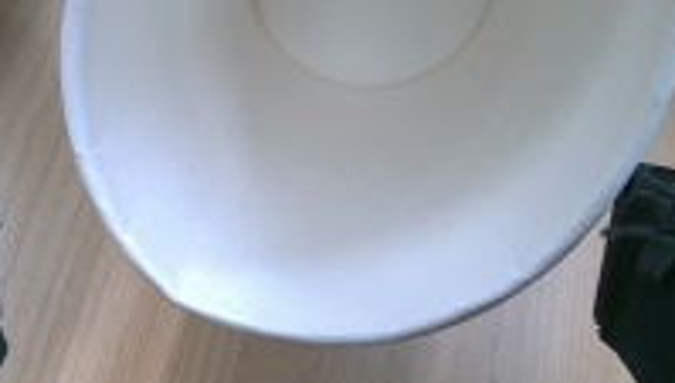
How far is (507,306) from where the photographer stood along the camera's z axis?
0.753ft

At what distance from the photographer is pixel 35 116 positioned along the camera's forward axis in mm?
198

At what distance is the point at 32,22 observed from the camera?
0.680 ft

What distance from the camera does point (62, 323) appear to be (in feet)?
0.598

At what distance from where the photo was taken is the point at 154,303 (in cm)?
19.3

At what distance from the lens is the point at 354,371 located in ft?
0.676

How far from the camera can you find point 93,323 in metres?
0.185

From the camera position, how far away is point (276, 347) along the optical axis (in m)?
0.200
